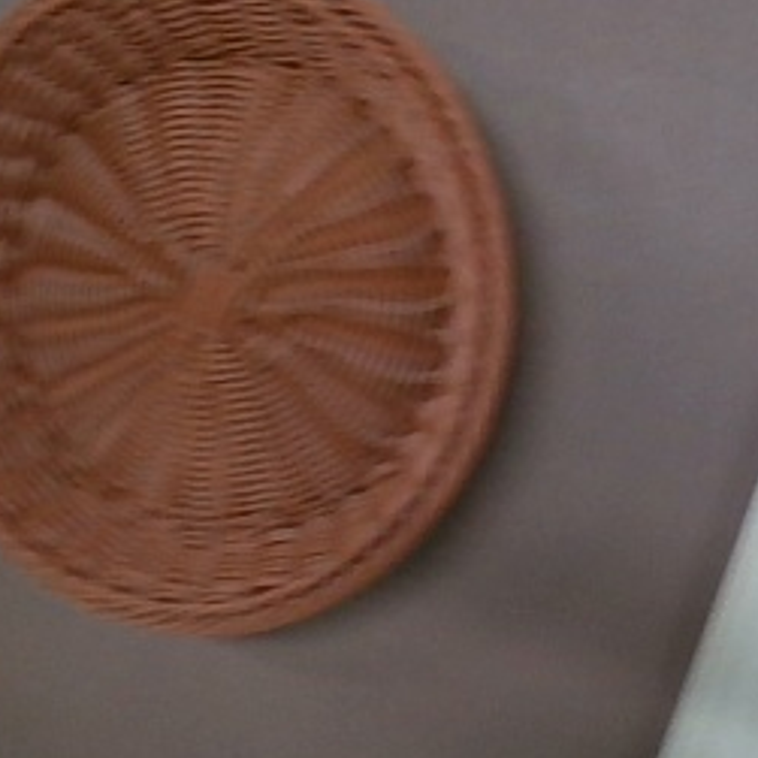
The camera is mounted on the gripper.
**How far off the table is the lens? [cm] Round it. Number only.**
51

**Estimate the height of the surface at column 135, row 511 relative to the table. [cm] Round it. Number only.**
2

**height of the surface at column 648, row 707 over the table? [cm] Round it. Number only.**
0

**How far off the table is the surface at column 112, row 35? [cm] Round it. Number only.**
4

